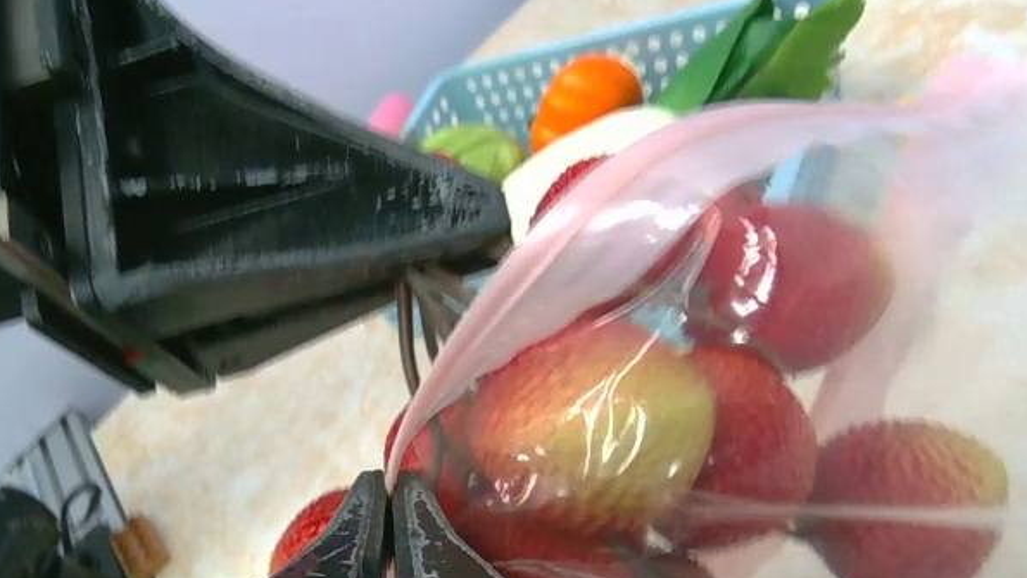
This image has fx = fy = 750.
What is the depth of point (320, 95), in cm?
77.2
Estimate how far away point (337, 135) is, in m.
0.159
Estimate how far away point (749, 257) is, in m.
0.142
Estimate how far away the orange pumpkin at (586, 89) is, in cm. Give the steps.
Actual size ≈ 6.3 cm
Edge pixels: (536, 113), (630, 70)
Size in pixels = √((630 - 536)² + (113 - 70)²) = 103 px
Distance from the camera = focal length · actual size / size in pixels = 750 · 6.3 / 103 = 45.9 cm
